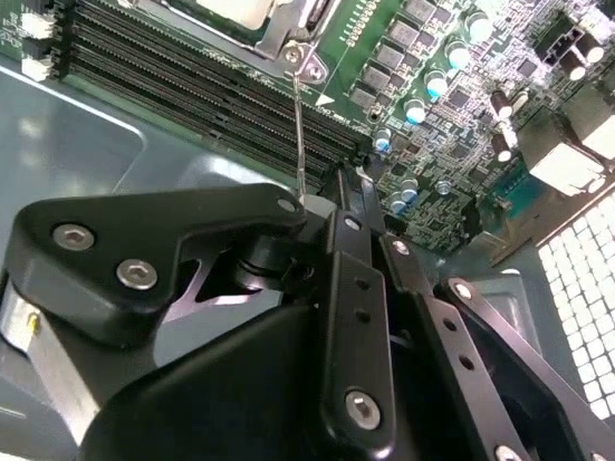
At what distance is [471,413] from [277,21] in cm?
15.1

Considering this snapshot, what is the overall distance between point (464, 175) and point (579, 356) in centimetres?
9.6

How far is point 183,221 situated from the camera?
0.091m

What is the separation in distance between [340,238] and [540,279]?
0.381 feet

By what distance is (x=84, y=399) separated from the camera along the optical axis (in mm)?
66

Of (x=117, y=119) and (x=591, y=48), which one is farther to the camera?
(x=117, y=119)

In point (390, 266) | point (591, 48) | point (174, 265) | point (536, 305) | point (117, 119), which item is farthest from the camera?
point (117, 119)

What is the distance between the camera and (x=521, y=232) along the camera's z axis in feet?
0.664

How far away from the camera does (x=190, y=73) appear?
0.635ft

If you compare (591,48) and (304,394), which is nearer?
(304,394)

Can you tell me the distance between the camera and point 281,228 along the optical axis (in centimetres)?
10.9

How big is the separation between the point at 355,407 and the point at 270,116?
0.162 meters

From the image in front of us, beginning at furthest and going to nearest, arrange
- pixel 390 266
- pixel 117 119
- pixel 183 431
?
1. pixel 117 119
2. pixel 390 266
3. pixel 183 431

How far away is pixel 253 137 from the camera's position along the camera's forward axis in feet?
0.701

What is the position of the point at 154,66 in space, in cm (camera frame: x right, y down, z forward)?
(-6.7, -7.2, 19.3)

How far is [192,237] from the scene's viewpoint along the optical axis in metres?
0.090

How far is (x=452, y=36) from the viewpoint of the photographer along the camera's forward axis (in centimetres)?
16.9

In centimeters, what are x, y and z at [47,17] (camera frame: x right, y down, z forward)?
(-10.2, -8.3, 17.1)

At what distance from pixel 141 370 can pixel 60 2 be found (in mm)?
161

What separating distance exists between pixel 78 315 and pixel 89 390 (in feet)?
0.039

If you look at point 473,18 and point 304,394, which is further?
point 473,18

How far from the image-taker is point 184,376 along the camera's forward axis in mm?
66

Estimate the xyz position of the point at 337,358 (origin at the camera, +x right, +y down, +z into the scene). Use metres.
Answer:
(0.005, 0.021, 0.072)
